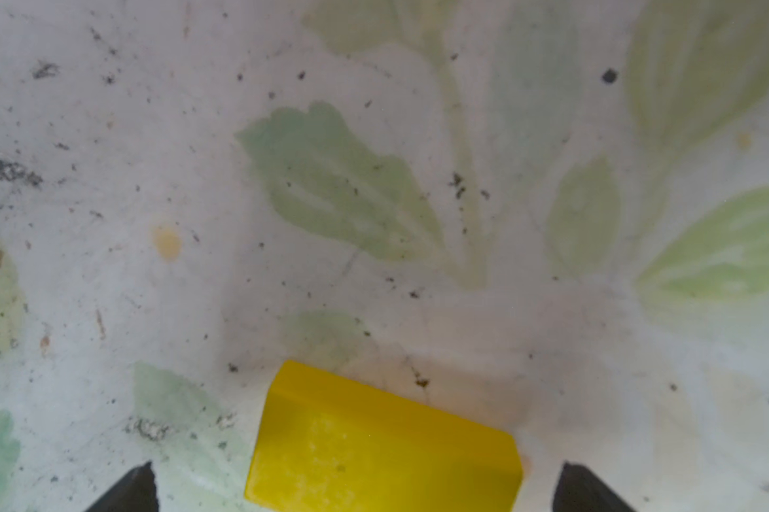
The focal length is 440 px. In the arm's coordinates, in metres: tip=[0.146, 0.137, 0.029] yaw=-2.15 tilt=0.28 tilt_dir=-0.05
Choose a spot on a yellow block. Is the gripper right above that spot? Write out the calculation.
Yellow block: pixel (366, 464)
Going straight down, the gripper lands at: (357, 464)
Offset right in the picture ~ 0.002 m
Offset up in the picture ~ 0.000 m
Picture right, in the arm's axes = (cos(yaw), sin(yaw)) = (cos(-2.15), sin(-2.15)) = (-0.547, -0.837)
Picture up, in the arm's axes = (-sin(yaw), cos(yaw)) = (0.837, -0.547)
Move = offset right * picture right + offset up * picture up = 0.002 * (-0.547, -0.837) + 0.000 * (0.837, -0.547) = (-0.001, -0.002) m
Goal = tip + move = (0.146, 0.137) + (-0.001, -0.002) = (0.145, 0.135) m
Distance to move = sqrt((-0.001)**2 + (-0.002)**2) = 0.002 m
Lined up (within 0.02 m)? 0.002 < 0.02, so yes
